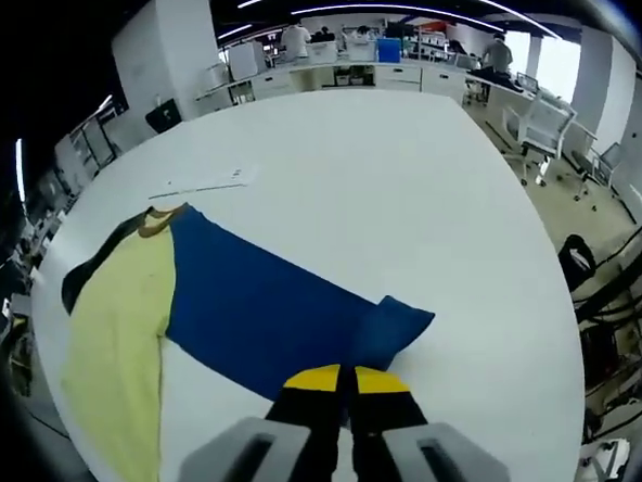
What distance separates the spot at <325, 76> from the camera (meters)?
3.565 m
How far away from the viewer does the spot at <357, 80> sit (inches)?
144.5 in
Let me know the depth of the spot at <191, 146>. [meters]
0.583 m
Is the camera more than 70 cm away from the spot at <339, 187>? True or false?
false
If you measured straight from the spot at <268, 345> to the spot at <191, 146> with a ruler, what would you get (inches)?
26.2 in
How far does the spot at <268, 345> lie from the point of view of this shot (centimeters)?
17.7 cm
